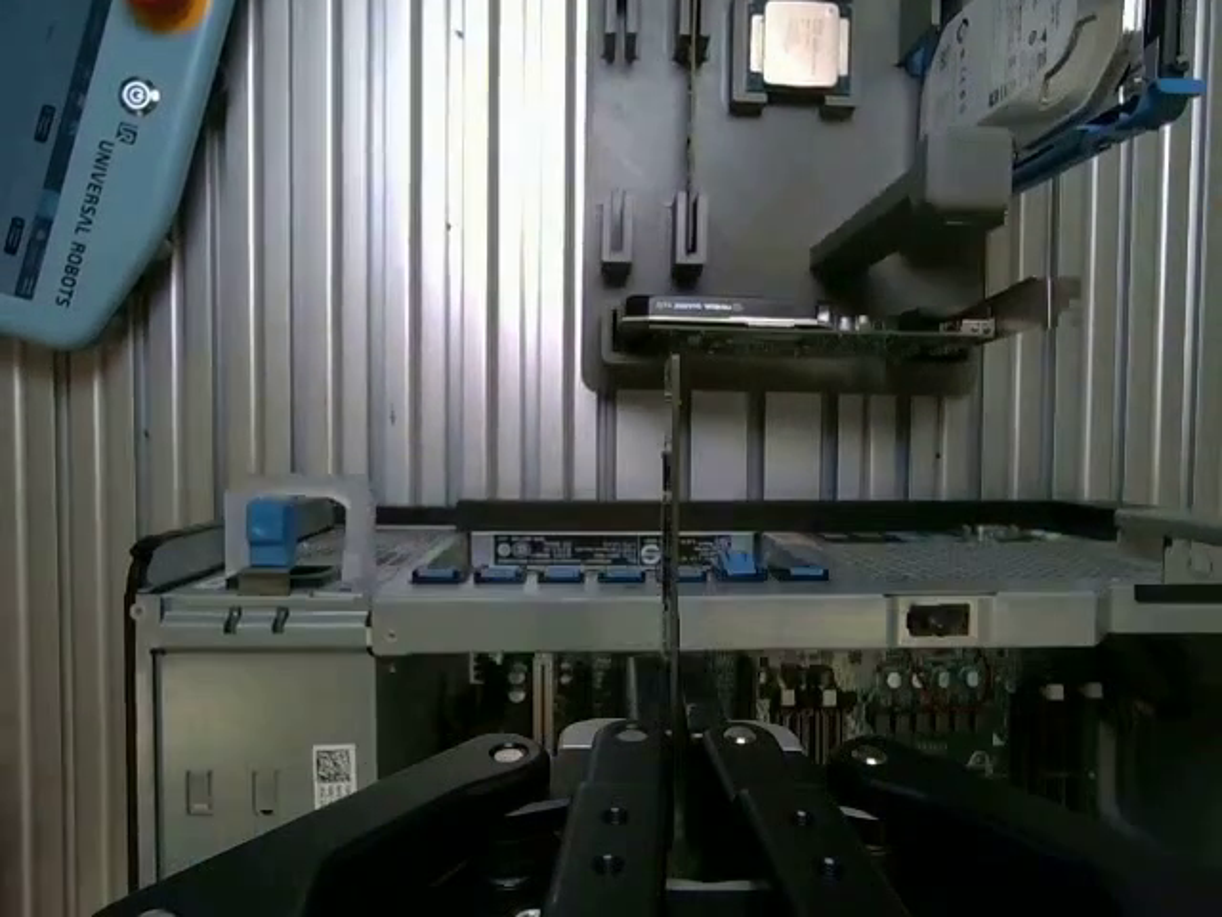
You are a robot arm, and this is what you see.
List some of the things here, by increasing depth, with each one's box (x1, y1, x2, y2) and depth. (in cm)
1. metal server chassis: [132, 504, 1222, 657], 25.4 cm
2. silver hard drive: [920, 0, 1144, 151], 29.0 cm
3. CPU processor chip: [752, 0, 842, 90], 37.0 cm
4. gray plastic tray: [582, 0, 983, 394], 38.5 cm

